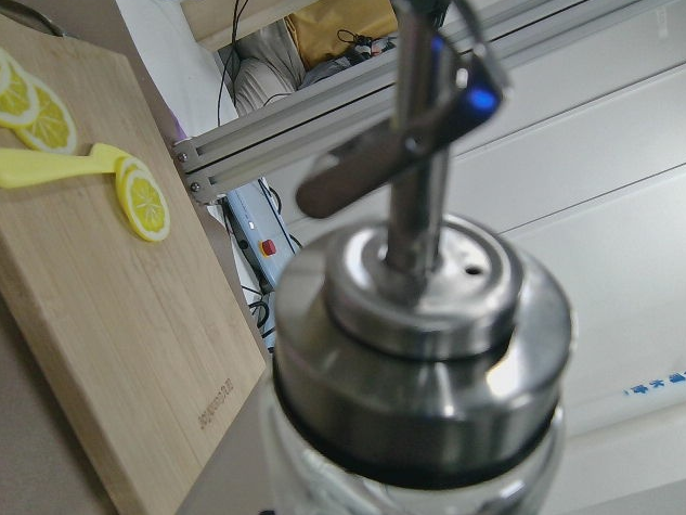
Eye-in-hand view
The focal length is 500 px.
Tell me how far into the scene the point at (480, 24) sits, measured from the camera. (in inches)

Around 17.6 inches.

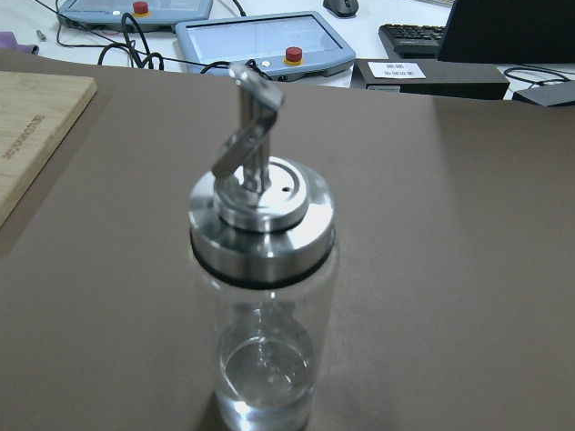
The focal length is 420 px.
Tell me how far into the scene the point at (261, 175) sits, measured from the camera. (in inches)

Around 5.6 inches.

